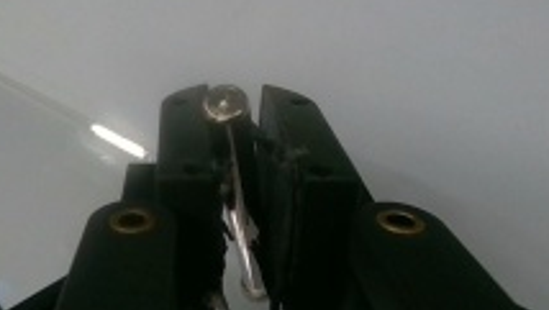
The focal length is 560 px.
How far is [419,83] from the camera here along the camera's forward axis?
0.160 meters

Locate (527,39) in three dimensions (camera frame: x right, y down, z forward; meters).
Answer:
(0.069, -0.032, 0.166)

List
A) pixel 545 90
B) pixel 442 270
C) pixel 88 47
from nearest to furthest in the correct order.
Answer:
pixel 442 270, pixel 545 90, pixel 88 47

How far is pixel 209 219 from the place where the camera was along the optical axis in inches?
3.12

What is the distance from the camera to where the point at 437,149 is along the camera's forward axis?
14.9cm

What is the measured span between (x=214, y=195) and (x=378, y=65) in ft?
0.323

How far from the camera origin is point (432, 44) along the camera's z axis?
167 millimetres

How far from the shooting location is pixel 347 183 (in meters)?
0.077

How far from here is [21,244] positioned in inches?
5.54

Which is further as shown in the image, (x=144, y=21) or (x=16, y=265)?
(x=144, y=21)

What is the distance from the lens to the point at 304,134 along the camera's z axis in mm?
89

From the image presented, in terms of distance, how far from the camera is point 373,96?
0.159 meters

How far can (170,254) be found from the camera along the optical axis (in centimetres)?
6.6

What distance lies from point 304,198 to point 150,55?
112mm

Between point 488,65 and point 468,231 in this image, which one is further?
point 488,65

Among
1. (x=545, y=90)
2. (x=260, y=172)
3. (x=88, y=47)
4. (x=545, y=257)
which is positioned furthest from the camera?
(x=88, y=47)

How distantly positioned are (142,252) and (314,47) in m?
0.116

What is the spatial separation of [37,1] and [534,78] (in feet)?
0.533

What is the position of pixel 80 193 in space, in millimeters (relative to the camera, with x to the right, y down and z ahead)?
(-53, 11, 148)

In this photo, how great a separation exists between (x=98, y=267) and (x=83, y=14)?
0.146m

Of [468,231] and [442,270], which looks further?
[468,231]

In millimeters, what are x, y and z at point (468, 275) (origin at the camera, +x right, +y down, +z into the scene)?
(21, 13, 67)
